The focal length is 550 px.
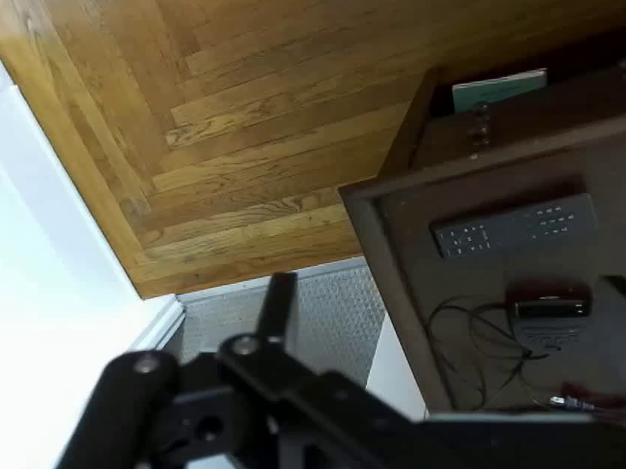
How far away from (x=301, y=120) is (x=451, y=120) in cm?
63.9

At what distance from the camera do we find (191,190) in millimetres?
1582

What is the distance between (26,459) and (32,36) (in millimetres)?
1073

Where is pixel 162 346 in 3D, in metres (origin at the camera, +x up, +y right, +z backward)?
(-0.350, -0.466, -1.733)

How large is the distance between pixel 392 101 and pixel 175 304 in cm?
96.8

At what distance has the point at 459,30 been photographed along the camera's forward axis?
115.3 centimetres

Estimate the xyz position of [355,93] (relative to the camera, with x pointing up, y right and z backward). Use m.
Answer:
(0.336, 0.102, -1.292)

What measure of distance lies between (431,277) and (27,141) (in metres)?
1.351

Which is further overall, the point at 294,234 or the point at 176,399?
the point at 294,234

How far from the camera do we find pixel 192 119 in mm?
1464

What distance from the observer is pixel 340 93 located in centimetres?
130.5

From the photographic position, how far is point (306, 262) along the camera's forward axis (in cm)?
158.1

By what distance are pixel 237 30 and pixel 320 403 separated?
133.1 cm

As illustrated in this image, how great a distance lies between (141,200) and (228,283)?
35.8 centimetres

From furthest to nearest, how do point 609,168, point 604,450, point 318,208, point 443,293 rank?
1. point 318,208
2. point 443,293
3. point 609,168
4. point 604,450

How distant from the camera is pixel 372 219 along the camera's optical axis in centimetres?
65.3

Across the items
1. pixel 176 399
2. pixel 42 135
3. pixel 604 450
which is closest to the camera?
pixel 604 450

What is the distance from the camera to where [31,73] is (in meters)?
1.545

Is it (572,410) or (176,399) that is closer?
(176,399)

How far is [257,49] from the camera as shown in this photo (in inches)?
51.68

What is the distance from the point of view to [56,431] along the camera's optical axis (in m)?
1.431

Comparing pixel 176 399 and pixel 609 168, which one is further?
pixel 609 168

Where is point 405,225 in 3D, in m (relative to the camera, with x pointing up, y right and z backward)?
(0.011, 0.113, -0.661)
